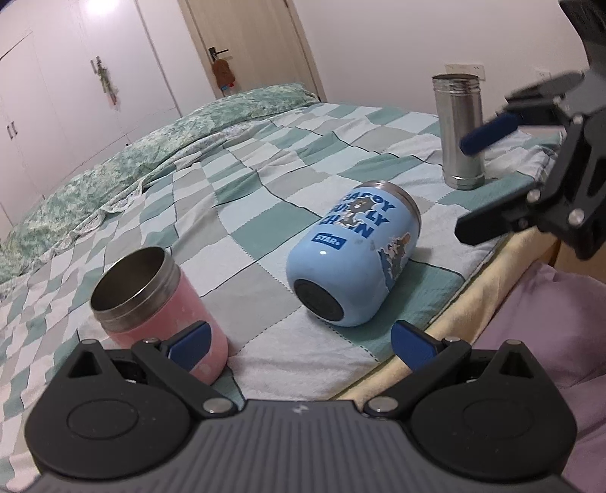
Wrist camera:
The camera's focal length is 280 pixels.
Does the tall steel tumbler near x=458, y=128 fall at a range of less than 60 centimeters from the camera? (Y/N)

Y.

From where this photo was taken, how far away is the light blue cartoon-printed cup near x=355, y=254 in centimeters?

The camera is 18.9 centimeters from the light blue cartoon-printed cup near x=355, y=254.

How far away does the pink cup near x=159, y=314 sit from the point where this was shot in centimeters?

About 16.8 centimeters.

In this photo, does the point at x=233, y=217 lie less than 30 centimeters from the point the shot was taken from? (Y/N)

N.

How far does the point at x=142, y=199 sit from the pink cup near x=159, y=314 in centimeters?

The distance is about 73.1 centimeters.

Estimate the depth separation of the point at x=392, y=224 relative to the point at x=439, y=345. [centimeters]

Depth difference is 11.1 centimeters.

What's the z-distance of the point at x=214, y=98 from the camera in centimeters?

187.3 centimeters from the camera.

Of the point at x=243, y=297 and the point at x=142, y=199, which has the smaller depth?

The point at x=243, y=297.

